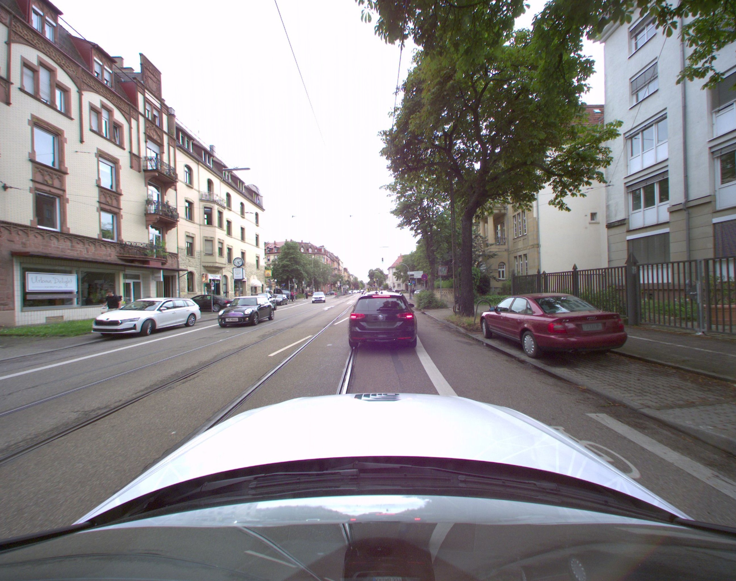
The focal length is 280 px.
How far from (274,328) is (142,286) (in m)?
17.3

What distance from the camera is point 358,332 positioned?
21.2 feet

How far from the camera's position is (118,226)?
19429mm

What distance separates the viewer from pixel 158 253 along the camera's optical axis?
21847 mm

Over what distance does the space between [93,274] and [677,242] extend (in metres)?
35.3

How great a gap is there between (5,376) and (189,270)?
2389 centimetres

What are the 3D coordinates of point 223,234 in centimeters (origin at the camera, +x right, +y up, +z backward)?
(-1700, 607, -3123)

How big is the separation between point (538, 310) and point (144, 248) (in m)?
26.6

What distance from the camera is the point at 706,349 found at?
226 inches

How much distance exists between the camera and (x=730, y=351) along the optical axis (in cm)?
548

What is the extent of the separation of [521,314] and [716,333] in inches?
206

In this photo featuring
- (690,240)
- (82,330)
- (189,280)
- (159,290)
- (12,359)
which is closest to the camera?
(12,359)

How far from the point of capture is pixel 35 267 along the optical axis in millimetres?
14999

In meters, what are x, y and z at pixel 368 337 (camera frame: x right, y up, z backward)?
(-0.12, -1.13, -6.40)

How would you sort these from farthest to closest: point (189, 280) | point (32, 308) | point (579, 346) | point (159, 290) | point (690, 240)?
point (189, 280) → point (159, 290) → point (32, 308) → point (690, 240) → point (579, 346)

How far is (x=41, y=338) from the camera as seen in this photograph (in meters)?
10.3

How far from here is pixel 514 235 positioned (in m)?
27.4

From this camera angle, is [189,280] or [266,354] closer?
[266,354]

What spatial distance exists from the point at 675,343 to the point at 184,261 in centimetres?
3198

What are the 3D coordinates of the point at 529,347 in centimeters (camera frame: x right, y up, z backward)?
(359, -133, -634)

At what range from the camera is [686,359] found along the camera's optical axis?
16.8ft

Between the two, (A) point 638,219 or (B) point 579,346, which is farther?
(A) point 638,219
